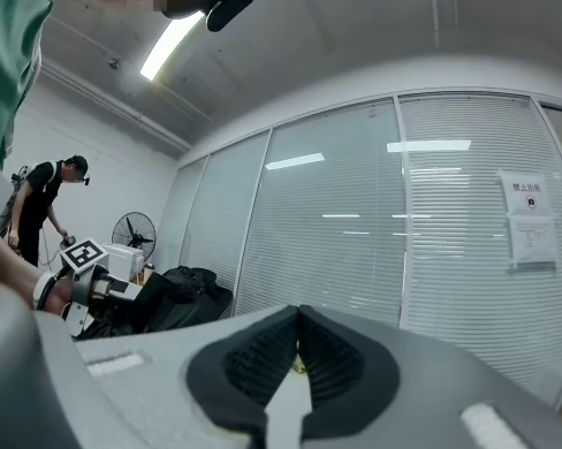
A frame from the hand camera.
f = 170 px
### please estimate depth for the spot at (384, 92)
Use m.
0.985 m

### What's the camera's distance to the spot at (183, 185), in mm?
2480 mm

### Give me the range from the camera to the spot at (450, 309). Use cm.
52.3 cm

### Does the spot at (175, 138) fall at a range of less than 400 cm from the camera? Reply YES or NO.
YES

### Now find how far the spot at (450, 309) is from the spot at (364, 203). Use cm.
69.6 cm

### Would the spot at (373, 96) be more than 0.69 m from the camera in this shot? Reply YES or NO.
YES

